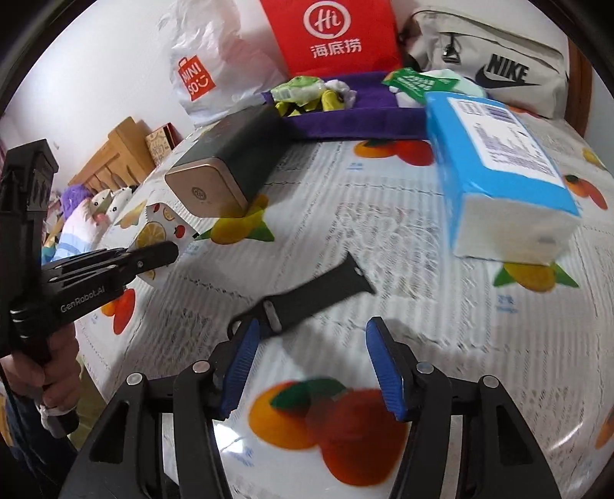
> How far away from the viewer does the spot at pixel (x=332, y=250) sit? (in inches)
6.4 inches
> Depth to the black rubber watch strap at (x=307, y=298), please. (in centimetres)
14.6 centimetres
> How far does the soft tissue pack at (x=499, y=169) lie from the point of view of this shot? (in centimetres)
9.1 centimetres
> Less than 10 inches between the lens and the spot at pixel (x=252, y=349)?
yes
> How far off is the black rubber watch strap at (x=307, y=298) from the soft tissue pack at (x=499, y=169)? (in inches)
5.5 inches
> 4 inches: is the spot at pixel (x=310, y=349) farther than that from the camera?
yes
